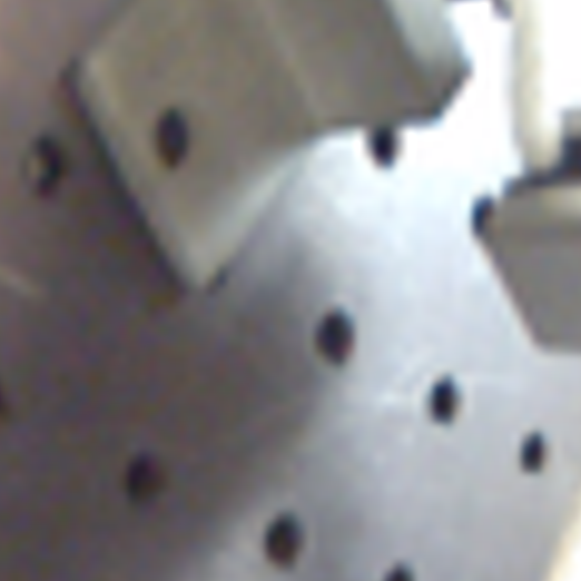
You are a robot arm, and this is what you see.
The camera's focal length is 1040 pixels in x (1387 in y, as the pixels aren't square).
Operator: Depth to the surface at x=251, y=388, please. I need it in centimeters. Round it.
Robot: about 14 centimeters
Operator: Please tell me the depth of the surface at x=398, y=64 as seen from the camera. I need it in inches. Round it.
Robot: about 5 inches
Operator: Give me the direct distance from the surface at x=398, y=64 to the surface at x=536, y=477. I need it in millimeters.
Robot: about 77 millimeters
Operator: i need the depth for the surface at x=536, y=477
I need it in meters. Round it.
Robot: about 0.18 meters
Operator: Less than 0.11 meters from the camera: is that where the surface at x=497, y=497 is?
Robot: no
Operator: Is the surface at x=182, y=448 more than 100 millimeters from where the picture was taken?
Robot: yes
